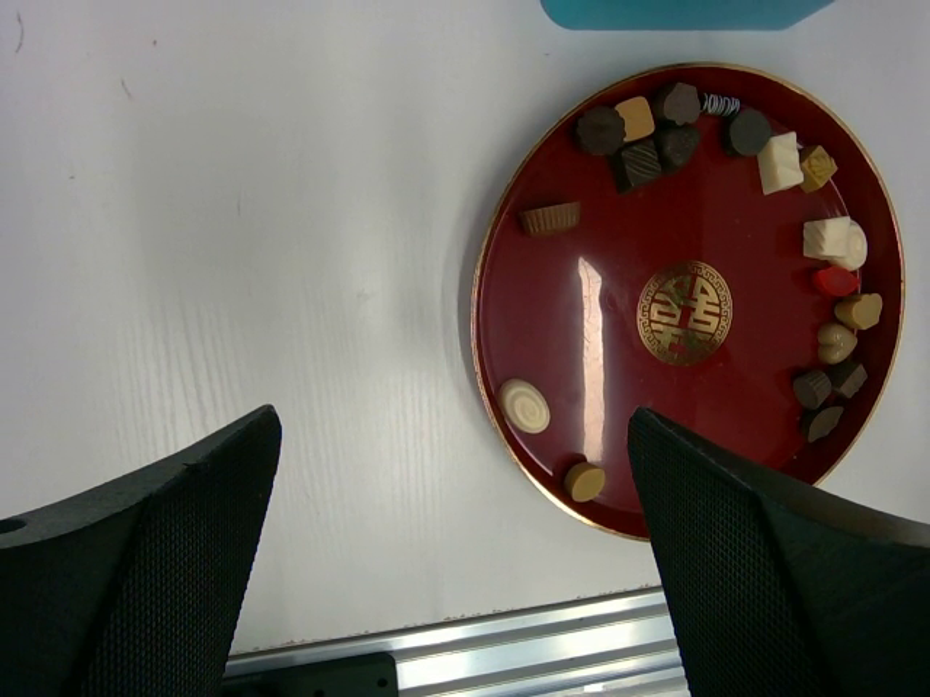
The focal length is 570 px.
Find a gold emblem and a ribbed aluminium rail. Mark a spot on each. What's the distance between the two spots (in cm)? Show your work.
Gold emblem: pixel (686, 311), depth: about 37.8 cm
Ribbed aluminium rail: pixel (507, 645), depth: about 38.8 cm
Difference in the image plane: about 25.7 cm
Depth difference = 38.8 - 37.8 = 1.0 cm
Total distance = sqrt(difference in the image plane^2 + depth difference^2) = sqrt(25.7^2 + 1.0^2) = 25.7 cm
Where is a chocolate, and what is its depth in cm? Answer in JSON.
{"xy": [641, 159], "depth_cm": 34.2}
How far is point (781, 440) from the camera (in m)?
0.406
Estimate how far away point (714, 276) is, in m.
0.379
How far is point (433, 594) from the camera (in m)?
0.372
